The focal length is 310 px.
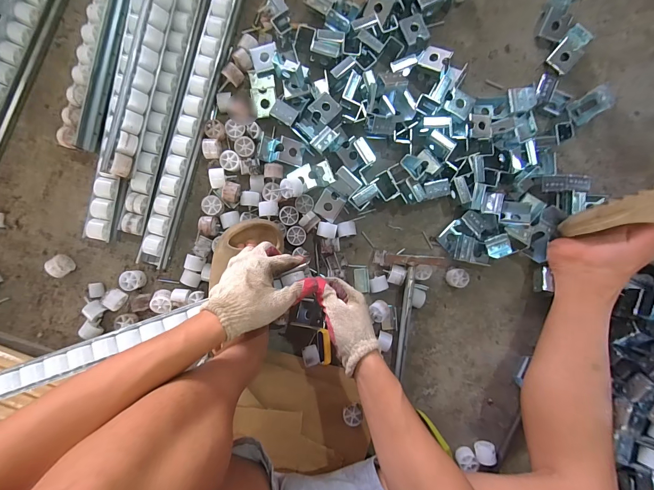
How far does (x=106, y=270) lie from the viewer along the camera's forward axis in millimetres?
573

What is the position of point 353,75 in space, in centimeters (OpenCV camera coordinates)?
(4.8, -30.3, 56.3)

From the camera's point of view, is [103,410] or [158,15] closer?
[103,410]

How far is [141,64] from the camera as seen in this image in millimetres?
507

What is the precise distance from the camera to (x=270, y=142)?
1.913 ft

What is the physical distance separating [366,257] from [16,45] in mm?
713

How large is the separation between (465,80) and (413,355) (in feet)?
1.776

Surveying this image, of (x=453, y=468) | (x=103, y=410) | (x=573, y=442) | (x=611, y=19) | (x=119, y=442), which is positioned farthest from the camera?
(x=611, y=19)

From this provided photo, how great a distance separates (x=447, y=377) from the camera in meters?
0.596

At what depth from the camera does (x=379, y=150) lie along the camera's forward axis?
60.0 cm

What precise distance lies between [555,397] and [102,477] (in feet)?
1.855

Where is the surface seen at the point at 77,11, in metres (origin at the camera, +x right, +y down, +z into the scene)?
(-0.461, -0.432, 0.580)

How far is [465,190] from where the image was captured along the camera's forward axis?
56.4 centimetres

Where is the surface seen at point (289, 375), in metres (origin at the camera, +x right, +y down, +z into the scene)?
(-0.068, 0.239, 0.576)

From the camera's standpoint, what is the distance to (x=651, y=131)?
63.3cm

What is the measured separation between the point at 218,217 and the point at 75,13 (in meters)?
0.465

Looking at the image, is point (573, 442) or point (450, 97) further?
point (450, 97)

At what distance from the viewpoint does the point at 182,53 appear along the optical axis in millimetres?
547

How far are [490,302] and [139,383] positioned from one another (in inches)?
23.28

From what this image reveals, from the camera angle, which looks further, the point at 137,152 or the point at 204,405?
the point at 137,152

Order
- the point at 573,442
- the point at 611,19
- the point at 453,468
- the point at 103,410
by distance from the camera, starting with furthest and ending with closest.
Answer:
the point at 611,19 > the point at 573,442 > the point at 453,468 > the point at 103,410

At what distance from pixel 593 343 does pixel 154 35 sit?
863 mm

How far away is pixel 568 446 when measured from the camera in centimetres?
44.9
